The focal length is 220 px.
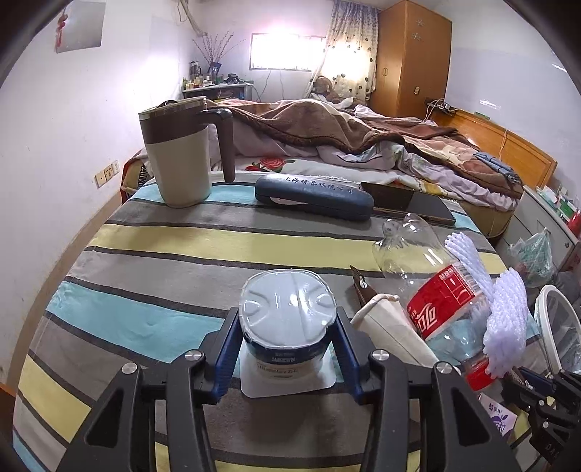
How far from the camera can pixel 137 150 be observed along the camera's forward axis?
1.29 metres

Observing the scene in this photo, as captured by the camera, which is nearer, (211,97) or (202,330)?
(202,330)

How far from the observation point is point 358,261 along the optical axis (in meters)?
0.21

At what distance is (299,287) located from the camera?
10.9 centimetres

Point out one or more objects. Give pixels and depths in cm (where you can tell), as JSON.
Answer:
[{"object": "striped tablecloth", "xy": [163, 254], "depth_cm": 19.8}, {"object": "clear cola bottle", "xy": [435, 289]}, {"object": "white yogurt cup", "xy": [286, 319], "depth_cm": 9.7}, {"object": "dark glasses case", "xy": [312, 197]}]

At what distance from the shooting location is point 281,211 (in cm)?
26.2

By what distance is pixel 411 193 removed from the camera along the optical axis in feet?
1.03

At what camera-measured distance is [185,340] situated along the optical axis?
13.8 cm

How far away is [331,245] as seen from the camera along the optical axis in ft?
0.73

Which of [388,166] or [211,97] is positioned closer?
[388,166]

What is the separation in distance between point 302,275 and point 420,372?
7.4cm

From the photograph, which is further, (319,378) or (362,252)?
(362,252)

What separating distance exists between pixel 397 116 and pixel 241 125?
1834 mm

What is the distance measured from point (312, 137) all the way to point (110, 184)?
1306 millimetres

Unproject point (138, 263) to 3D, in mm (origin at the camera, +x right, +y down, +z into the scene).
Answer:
(-148, 9, 185)

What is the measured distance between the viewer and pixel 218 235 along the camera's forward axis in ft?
0.73

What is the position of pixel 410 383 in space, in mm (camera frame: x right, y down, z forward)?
(44, 47, 62)

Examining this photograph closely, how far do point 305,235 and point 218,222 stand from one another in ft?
0.32
